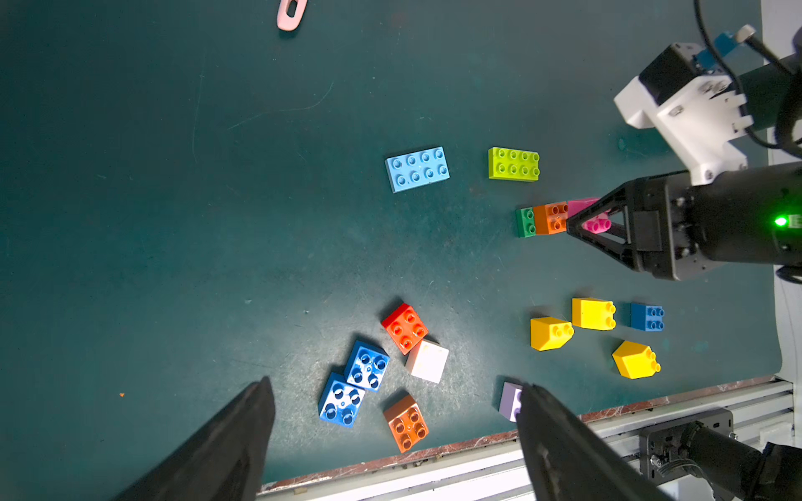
<question>Is the green brick @ (513, 164) within a radius of 60 cm around the gripper fingertips? (Y/N)</question>
<answer>Y.</answer>
<question>lateral/vertical alignment correction for the orange brick @ (405, 420)
Use cm.</question>
<answer>Right: 0.8 cm / down: 17.3 cm.</answer>
